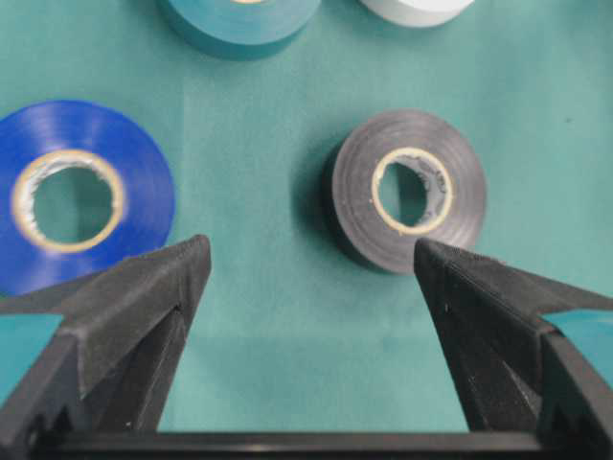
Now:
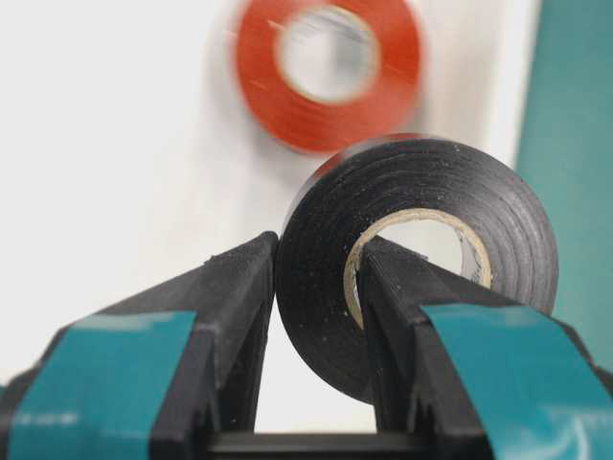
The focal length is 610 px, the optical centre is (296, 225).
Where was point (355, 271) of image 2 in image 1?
moved
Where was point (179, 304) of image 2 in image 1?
on the gripper
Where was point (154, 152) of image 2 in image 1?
out of view
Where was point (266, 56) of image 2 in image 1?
out of view
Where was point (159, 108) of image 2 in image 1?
out of view
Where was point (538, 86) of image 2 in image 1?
out of view
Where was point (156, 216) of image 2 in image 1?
out of view
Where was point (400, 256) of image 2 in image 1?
on the gripper
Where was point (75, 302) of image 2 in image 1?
out of view
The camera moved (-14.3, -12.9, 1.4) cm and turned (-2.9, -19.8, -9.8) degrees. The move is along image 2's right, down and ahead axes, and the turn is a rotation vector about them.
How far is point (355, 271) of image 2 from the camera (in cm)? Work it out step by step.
Match in image 1: it moved, so can't triangulate
Depth ≈ 14.2 cm
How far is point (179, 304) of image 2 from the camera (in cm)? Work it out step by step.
Match in image 1: it moves with the camera, so can't triangulate
Depth ≈ 10.5 cm
